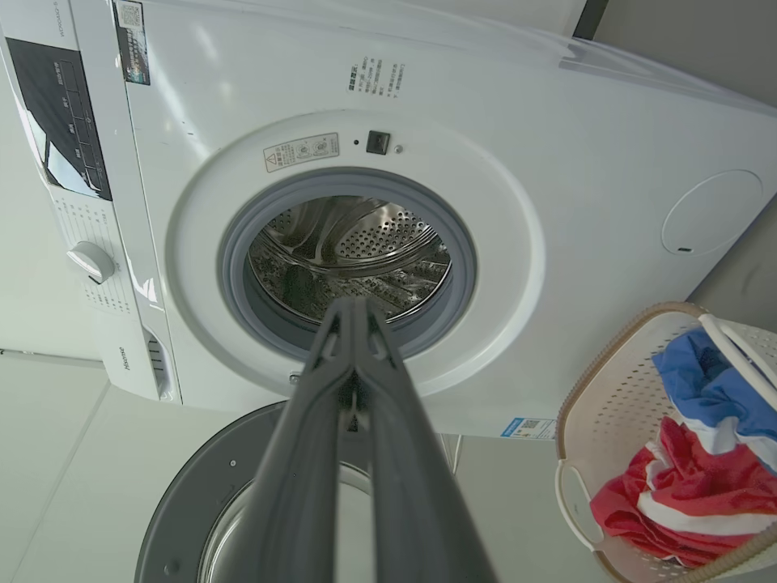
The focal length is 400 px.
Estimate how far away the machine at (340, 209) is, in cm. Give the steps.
Real size ≈ 80.7 cm
Edges: (45, 181), (729, 247)
Size in the image = √((729 - 45)² + (247 - 181)²) = 687 px
Depth = focal length × real size / size in the image = 400 × 80.7 / 687 = 47.0 cm
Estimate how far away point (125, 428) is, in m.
1.295
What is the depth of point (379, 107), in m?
0.370
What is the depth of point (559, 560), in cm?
76.6
